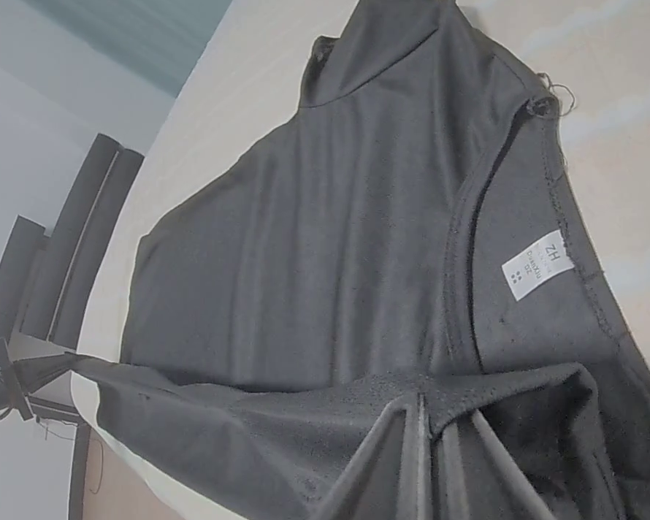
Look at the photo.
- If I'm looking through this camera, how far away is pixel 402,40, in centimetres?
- approx. 26.3 cm
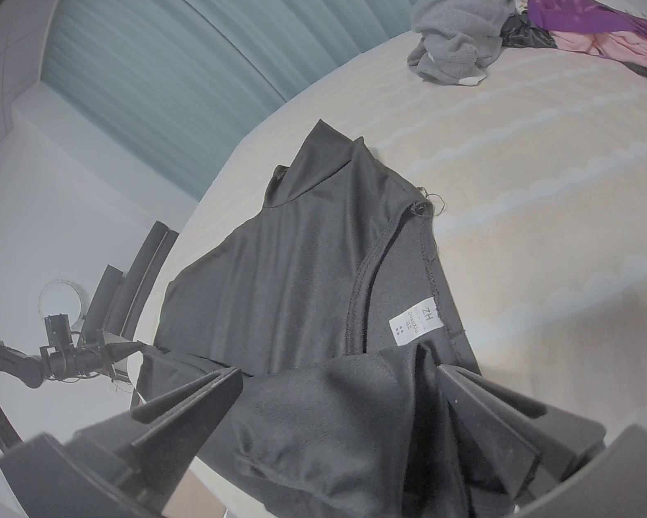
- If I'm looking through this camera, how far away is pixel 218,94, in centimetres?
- approx. 127.0 cm
